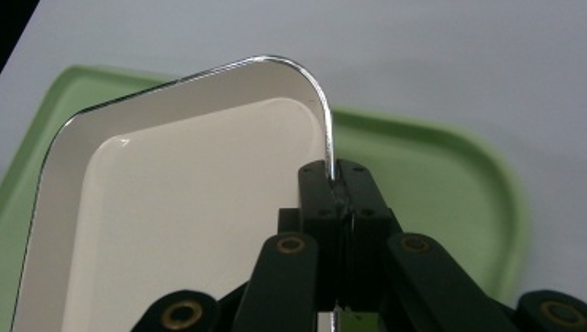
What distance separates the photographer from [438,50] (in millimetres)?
141

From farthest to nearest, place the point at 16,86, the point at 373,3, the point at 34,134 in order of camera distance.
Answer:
the point at 16,86
the point at 34,134
the point at 373,3

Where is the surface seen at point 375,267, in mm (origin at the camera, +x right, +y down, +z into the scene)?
(18, 22, 76)

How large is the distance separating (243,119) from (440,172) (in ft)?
0.315

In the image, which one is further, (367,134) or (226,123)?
(226,123)

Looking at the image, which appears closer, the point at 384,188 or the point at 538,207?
the point at 538,207

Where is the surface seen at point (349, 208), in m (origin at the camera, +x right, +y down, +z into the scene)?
(0.013, 0.010, 0.081)

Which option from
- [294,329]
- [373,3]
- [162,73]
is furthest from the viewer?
[162,73]

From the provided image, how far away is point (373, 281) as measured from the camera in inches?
2.97

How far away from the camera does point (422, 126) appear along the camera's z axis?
0.121 metres

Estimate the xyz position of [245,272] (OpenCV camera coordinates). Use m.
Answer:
(-0.020, 0.043, 0.141)

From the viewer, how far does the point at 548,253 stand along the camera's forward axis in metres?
0.102

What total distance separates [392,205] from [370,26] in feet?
0.291

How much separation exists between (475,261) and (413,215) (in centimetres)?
2.5

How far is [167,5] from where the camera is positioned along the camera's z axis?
0.275m

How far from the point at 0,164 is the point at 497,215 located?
435 mm

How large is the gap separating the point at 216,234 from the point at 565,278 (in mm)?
132

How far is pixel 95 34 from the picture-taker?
0.330 meters

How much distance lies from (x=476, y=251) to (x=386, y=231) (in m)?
0.053

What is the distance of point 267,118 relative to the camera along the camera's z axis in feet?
0.545

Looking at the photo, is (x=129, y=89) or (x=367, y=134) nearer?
(x=367, y=134)

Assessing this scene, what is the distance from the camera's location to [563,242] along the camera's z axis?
10.1cm

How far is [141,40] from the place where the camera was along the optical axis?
10.98 inches
